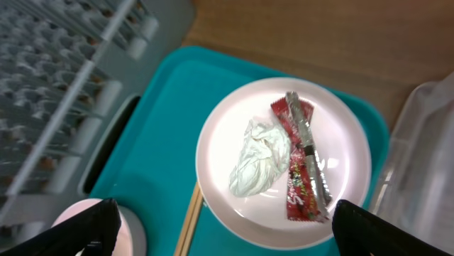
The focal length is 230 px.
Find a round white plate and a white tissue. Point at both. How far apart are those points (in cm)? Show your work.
Round white plate: pixel (252, 215), depth ≈ 25.8 cm
White tissue: pixel (264, 161), depth ≈ 25.7 cm
Difference in the image plane ≈ 6.3 cm
Depth difference = 25.8 − 25.7 = 0.1 cm
Straight-line distance = √(difference in the image plane² + depth difference²) = √(6.3² + 0.1²) = 6.3 cm
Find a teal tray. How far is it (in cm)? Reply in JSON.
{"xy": [147, 178], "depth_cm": 31.2}
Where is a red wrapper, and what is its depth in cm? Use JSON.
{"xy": [301, 203], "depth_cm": 24.5}
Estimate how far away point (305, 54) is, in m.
0.306
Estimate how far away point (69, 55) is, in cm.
38.4
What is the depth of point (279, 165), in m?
0.259
